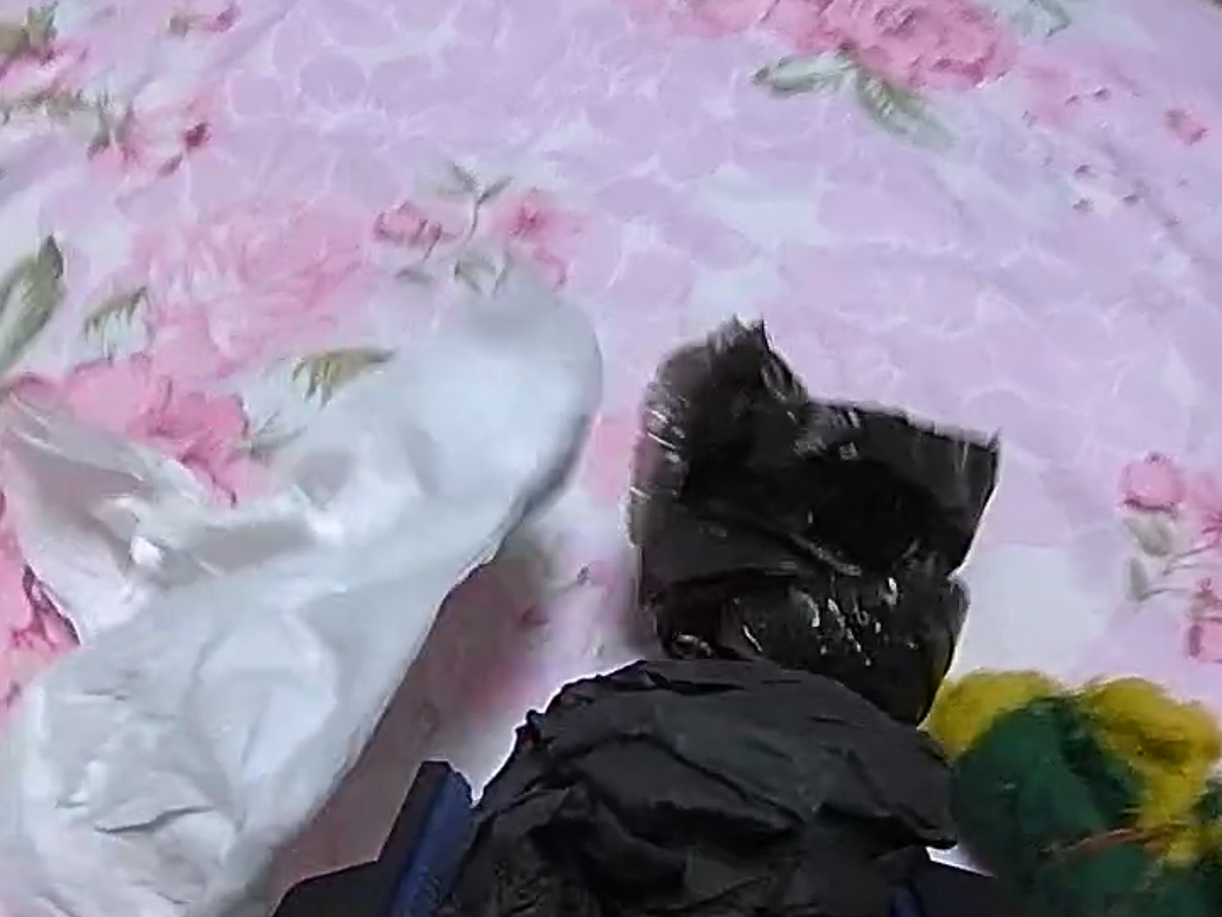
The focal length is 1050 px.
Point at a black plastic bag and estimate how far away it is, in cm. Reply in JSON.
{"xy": [800, 532], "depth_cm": 13.7}
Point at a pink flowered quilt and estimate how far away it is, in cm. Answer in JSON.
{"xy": [179, 133], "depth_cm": 21.4}
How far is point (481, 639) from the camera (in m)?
0.158
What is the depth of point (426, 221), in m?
0.209
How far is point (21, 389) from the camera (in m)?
0.169
